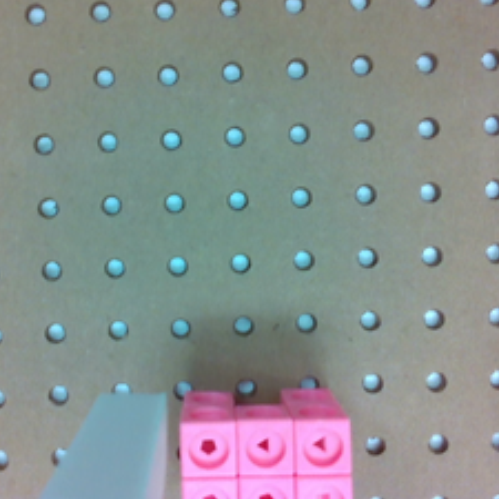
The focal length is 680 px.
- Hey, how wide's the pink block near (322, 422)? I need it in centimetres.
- 1.8 centimetres
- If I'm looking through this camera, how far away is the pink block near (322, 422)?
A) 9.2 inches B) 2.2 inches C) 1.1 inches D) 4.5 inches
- A
